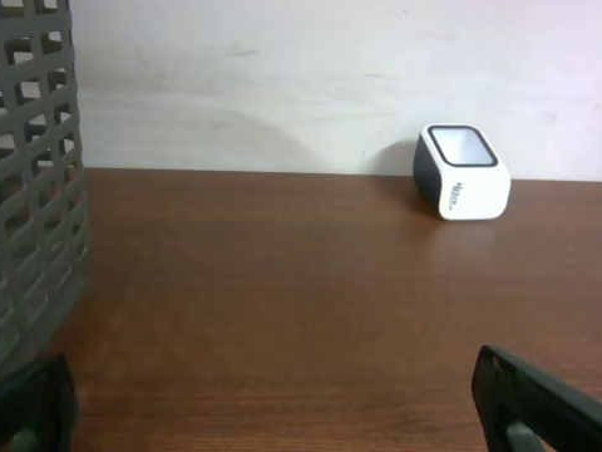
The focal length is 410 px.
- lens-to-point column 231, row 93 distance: 57 cm.
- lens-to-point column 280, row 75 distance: 56 cm.
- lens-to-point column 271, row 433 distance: 26 cm.
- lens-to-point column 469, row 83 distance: 58 cm.
